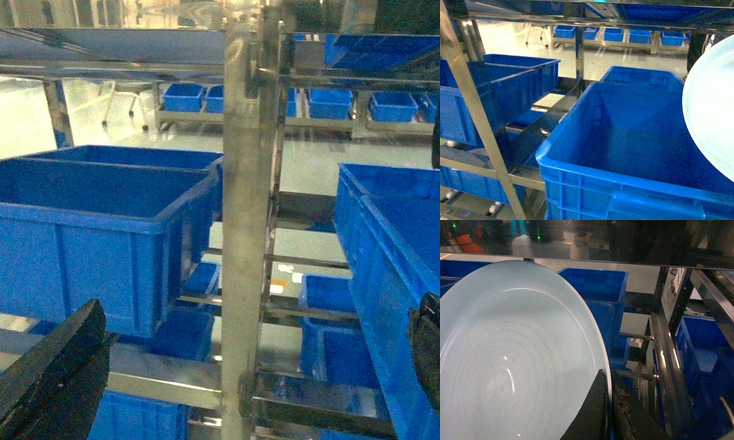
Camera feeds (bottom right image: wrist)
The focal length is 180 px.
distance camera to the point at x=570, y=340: 11.6 cm
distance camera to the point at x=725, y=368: 60.0 cm
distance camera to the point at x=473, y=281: 14.2 cm
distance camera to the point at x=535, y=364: 12.7 cm
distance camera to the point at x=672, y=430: 41.1 cm
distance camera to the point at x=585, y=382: 10.2 cm
